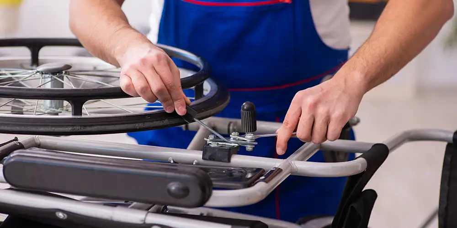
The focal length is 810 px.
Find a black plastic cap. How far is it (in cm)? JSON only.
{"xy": [248, 117], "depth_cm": 125.2}
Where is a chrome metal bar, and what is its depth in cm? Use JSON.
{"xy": [148, 152], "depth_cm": 126.8}
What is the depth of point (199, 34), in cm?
162.5
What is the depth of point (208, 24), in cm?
160.0
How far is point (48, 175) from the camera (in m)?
1.07
